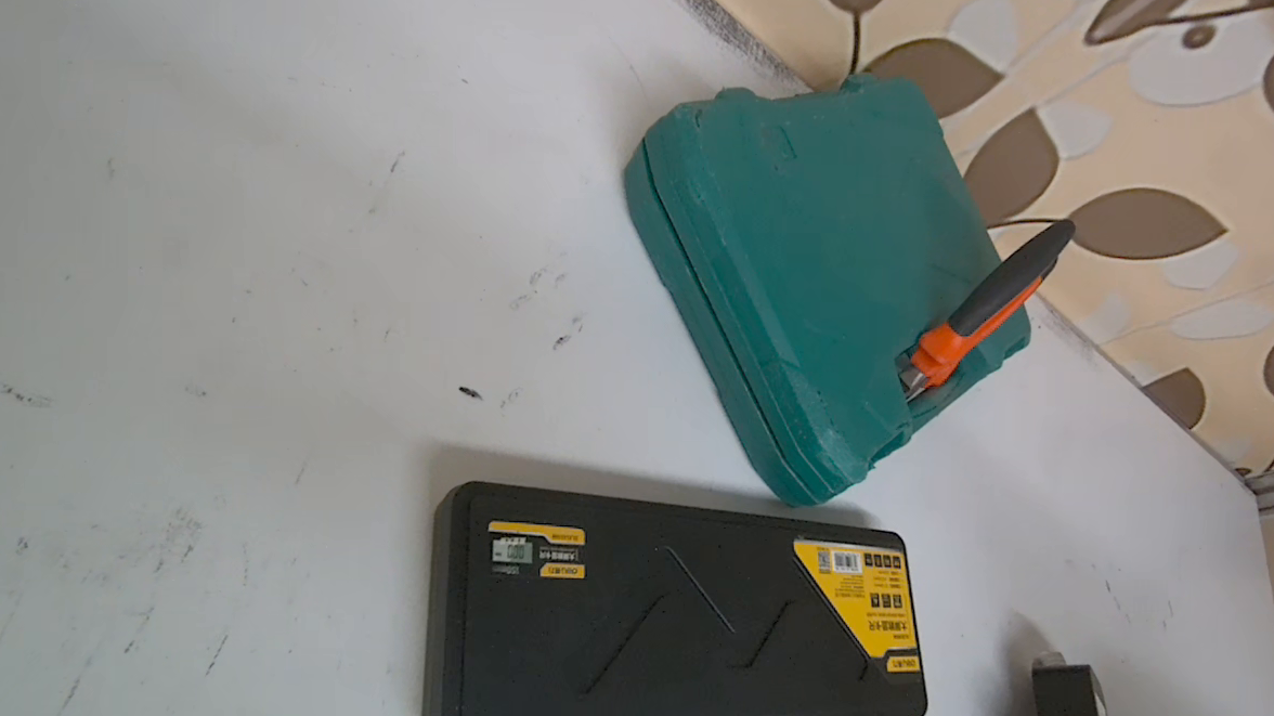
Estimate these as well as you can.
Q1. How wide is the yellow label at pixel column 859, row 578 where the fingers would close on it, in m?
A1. 0.064 meters

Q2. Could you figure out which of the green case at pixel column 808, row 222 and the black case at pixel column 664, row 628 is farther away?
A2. the green case

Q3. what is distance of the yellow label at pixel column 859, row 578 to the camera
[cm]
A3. 35.8 centimeters

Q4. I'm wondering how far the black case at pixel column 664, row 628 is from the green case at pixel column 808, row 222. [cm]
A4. 20.0 centimeters

